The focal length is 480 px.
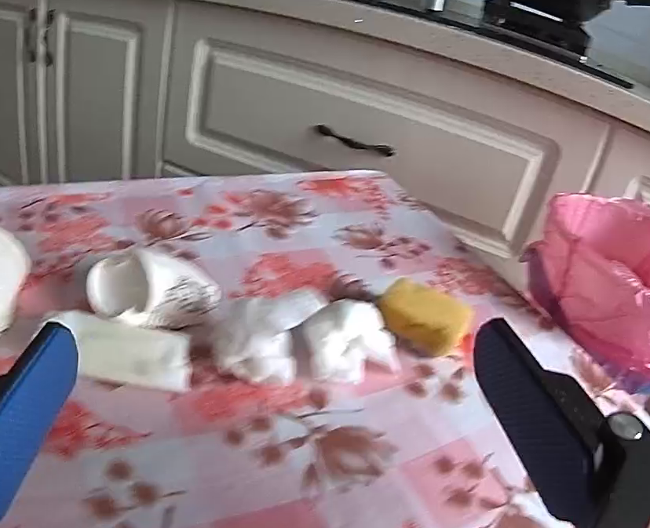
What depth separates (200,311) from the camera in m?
0.324

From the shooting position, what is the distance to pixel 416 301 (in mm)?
360

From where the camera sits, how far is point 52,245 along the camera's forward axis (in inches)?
14.22

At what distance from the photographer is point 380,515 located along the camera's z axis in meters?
0.244

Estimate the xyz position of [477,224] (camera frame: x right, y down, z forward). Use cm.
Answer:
(24.0, -5.6, 73.2)

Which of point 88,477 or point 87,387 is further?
point 87,387

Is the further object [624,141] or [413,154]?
[413,154]

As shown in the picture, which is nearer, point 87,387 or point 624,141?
point 87,387

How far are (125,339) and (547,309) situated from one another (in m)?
0.386

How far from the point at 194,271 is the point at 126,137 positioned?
0.704 m

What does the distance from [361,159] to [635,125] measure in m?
0.429

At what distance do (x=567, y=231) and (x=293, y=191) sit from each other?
296 mm

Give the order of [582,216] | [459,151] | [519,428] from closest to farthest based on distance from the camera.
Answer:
[519,428], [582,216], [459,151]

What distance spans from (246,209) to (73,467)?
0.312 metres

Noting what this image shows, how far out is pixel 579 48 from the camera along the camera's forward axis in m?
0.705

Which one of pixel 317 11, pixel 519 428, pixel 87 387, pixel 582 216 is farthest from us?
pixel 317 11

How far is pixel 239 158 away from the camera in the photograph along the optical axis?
831mm

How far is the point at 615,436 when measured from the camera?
0.239ft

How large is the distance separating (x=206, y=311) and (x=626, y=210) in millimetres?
521

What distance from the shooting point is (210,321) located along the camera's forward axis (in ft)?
1.118

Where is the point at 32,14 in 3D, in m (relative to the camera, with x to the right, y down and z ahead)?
(-0.656, -0.546, 0.836)

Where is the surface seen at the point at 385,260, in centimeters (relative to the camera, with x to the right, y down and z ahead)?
(5.7, -0.2, 45.6)

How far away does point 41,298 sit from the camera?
312mm
